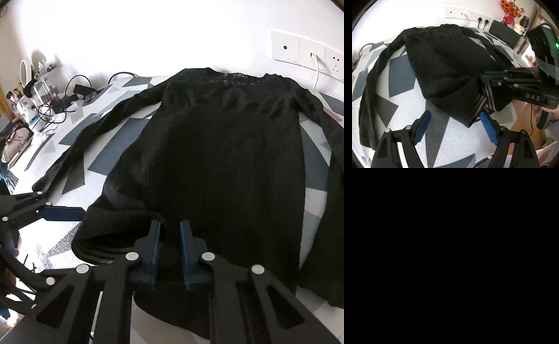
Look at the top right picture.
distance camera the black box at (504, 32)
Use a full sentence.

From the viewpoint of this photo, the black box at (504, 32) is 389 mm away.

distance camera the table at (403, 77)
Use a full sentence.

From the viewpoint of this photo, the table at (403, 77) is 150 mm away.

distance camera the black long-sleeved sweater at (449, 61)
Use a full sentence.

From the viewpoint of this photo, the black long-sleeved sweater at (449, 61) is 187 mm away.

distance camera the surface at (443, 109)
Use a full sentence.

From the viewpoint of this photo, the surface at (443, 109) is 128 mm away.

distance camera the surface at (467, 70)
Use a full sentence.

From the viewpoint of this photo, the surface at (467, 70) is 184 mm away.

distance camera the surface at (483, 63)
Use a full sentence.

From the viewpoint of this photo, the surface at (483, 63) is 209 mm away.

